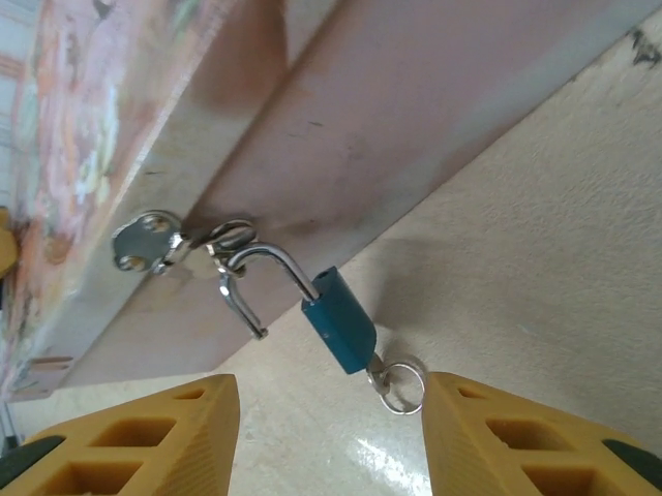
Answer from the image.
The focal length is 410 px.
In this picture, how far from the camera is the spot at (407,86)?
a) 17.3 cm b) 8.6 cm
b
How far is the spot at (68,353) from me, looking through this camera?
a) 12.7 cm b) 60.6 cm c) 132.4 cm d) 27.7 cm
a
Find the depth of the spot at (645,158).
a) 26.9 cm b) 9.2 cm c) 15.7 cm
b
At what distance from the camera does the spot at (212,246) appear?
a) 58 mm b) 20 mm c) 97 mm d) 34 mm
c
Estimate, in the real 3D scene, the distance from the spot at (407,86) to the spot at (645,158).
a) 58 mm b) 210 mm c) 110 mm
a
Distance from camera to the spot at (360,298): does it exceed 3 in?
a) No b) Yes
b
